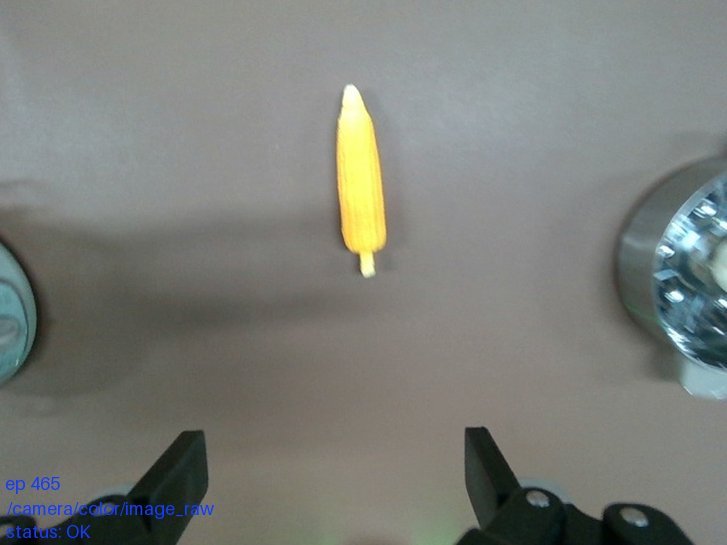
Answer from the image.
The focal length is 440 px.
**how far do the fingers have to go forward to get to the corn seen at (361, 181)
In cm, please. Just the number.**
33.3

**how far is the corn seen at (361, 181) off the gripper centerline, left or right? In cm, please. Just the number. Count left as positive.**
-0.9

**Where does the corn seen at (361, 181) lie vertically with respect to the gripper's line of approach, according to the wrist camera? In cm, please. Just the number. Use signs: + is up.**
12.4

